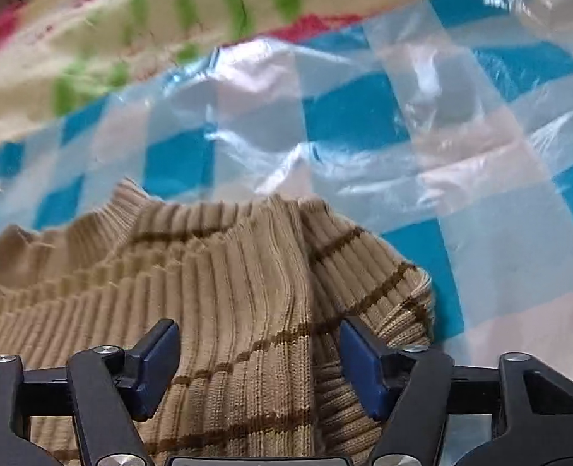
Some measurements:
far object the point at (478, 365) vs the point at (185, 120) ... The point at (185, 120).
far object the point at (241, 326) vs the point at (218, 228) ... The point at (218, 228).
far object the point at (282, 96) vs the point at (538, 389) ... The point at (282, 96).
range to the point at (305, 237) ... 8.0 inches.
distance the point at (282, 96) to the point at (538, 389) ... 9.7 inches.
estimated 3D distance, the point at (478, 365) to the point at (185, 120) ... 9.4 inches.
